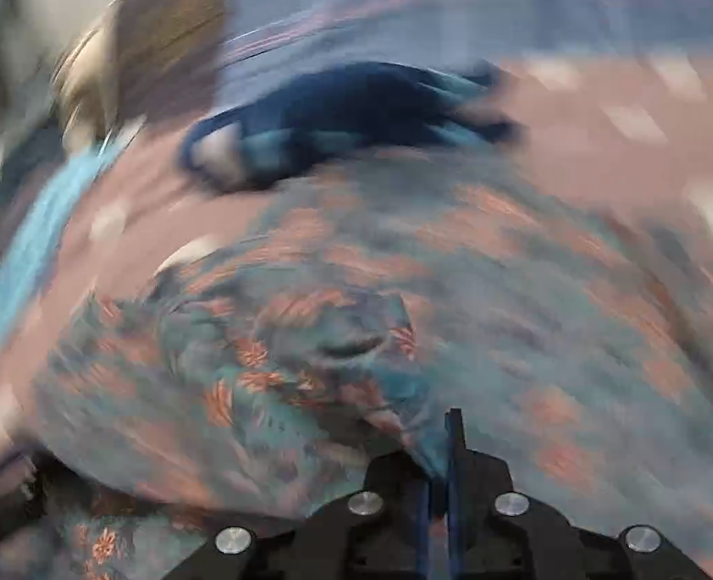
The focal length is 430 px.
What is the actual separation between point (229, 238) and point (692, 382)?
329mm

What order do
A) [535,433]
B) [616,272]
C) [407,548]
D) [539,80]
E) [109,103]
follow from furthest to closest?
1. [109,103]
2. [539,80]
3. [616,272]
4. [535,433]
5. [407,548]

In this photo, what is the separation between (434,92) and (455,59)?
508mm

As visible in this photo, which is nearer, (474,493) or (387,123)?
(474,493)

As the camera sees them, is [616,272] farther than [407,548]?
Yes

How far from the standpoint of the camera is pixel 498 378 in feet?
0.603

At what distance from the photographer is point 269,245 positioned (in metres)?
0.299

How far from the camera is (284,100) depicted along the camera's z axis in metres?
0.341

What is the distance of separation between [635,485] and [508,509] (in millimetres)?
102

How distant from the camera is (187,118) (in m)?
0.709

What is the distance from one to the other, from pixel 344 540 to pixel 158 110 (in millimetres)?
1215

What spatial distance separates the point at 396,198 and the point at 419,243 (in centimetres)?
4.3

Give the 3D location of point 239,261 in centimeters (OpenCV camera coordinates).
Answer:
(-8.5, -2.1, 30.0)

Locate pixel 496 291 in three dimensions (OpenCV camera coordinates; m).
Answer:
(0.073, 0.000, 0.215)

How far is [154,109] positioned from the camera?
1012 mm

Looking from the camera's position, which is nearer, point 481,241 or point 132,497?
point 132,497

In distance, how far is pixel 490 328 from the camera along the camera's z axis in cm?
20.3

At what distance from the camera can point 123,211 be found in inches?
22.40

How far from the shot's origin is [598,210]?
218 mm

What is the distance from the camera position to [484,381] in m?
0.185

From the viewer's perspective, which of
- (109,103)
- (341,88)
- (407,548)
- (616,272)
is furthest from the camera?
(109,103)

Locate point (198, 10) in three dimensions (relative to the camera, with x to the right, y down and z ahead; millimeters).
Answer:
(-459, -743, 909)

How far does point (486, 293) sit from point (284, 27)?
0.894 metres
